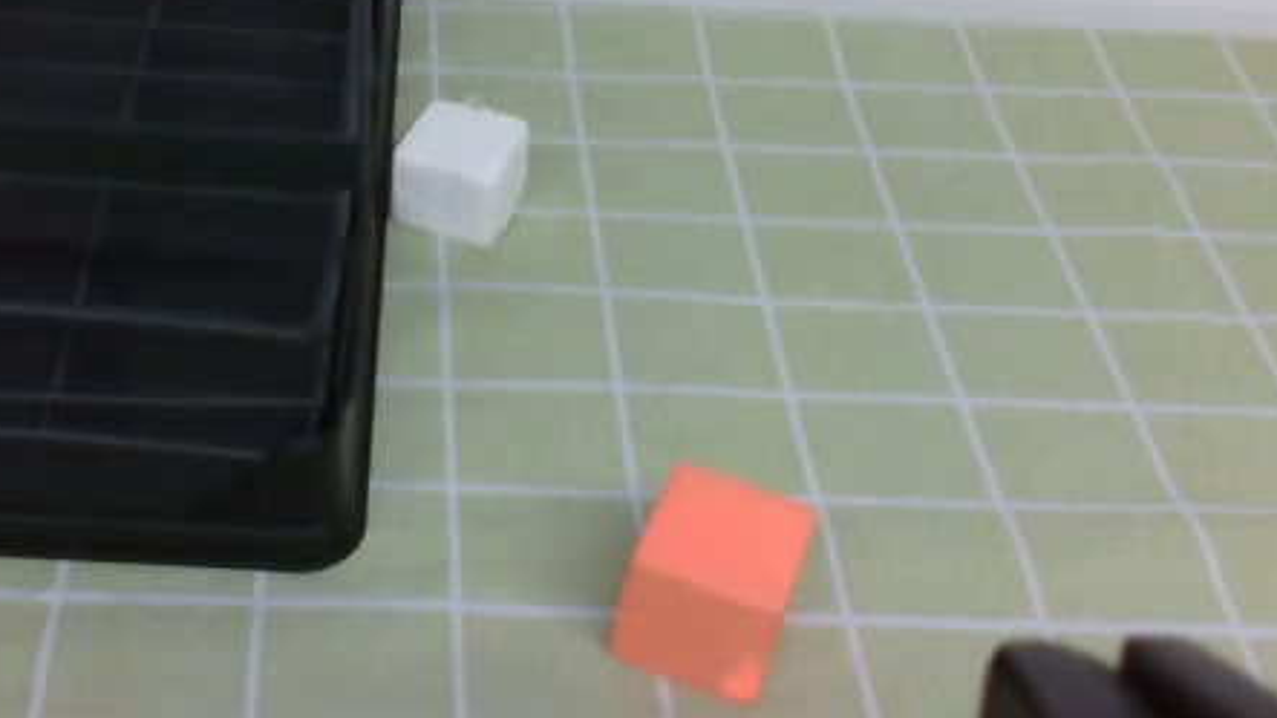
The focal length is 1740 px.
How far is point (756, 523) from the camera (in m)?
0.43
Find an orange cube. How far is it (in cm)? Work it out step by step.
Position in the image: (716, 581)
Endpoints: (679, 686), (742, 482)
Span in pixels = √((742 - 679)² + (686 - 482)²) = 214 px
Real span ≈ 5.4 cm
Distance from the camera = focal length · real span / span in pixels = 1740 · 5.4 / 214 = 43.9 cm
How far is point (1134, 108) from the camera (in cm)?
67.2
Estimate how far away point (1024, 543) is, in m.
0.49
